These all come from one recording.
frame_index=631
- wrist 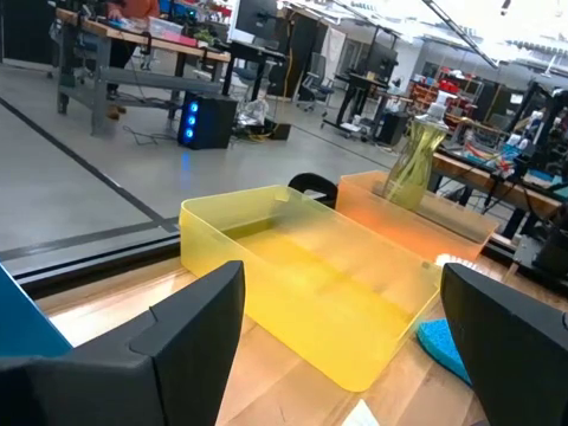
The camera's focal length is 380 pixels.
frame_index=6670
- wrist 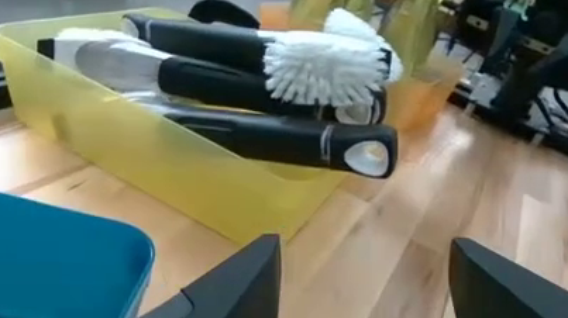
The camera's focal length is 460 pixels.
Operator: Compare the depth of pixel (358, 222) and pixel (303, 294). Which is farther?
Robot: Pixel (358, 222).
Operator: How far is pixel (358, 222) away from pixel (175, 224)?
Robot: 0.13 m.
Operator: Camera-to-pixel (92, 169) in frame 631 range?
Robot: 2.60 m.
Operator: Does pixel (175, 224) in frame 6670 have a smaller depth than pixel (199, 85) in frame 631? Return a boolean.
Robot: True
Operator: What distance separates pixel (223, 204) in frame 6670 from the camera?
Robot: 0.30 m.
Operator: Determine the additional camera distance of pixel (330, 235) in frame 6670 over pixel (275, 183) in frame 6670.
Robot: 0.05 m.
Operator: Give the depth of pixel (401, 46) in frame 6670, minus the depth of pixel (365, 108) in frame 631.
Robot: -4.40 m.
